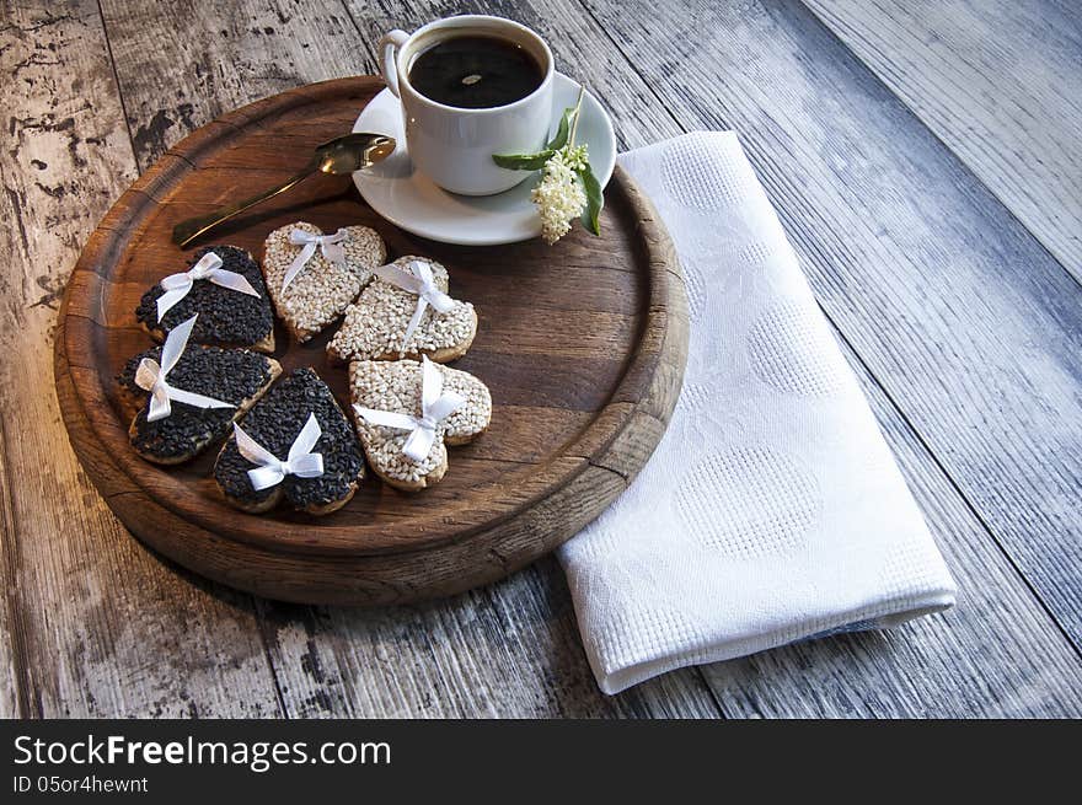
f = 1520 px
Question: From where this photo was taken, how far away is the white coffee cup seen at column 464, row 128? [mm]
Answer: 715 millimeters.

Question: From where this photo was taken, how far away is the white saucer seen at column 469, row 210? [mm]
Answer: 759 millimeters.

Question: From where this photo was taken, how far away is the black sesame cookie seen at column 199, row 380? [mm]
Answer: 695 millimeters.

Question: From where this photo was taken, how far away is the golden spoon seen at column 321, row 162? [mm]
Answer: 771 millimeters.

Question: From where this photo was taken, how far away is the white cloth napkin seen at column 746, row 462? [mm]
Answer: 728 millimeters.

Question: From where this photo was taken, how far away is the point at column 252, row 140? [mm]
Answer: 803 millimeters.

